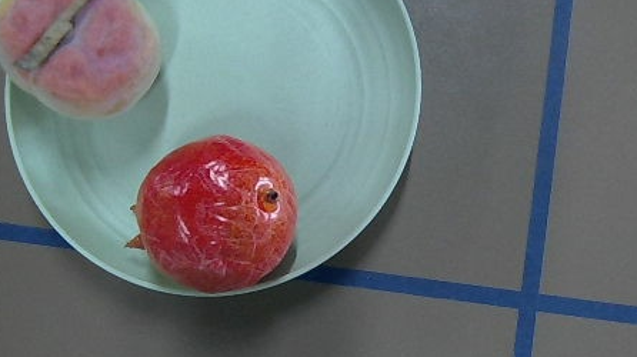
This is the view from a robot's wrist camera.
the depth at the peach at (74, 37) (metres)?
Roughly 0.323 m.
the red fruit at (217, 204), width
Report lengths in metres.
Roughly 0.077 m.
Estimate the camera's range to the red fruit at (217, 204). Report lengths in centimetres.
Roughly 31.2 cm.
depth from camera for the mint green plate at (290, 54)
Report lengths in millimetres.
Roughly 391 mm.
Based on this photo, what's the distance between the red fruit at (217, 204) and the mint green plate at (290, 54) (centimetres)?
Roughly 12.4 cm.
